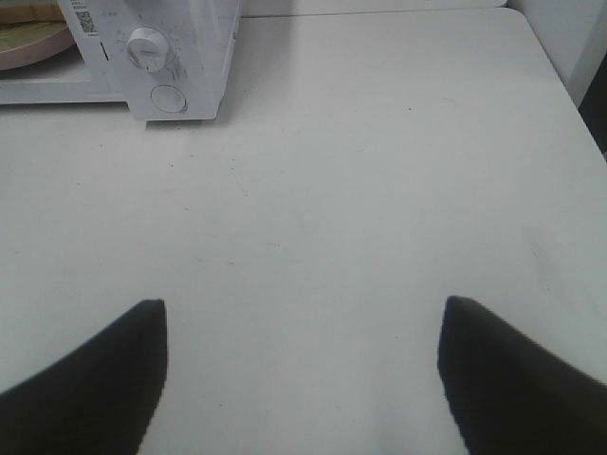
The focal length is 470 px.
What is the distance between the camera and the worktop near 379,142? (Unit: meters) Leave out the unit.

0.516

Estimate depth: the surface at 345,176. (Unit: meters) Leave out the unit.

0.485

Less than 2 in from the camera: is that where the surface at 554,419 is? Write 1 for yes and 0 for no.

0

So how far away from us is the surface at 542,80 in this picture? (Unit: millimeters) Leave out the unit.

573

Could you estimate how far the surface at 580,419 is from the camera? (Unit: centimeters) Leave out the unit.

6.8

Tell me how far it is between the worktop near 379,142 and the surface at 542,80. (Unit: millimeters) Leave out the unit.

227

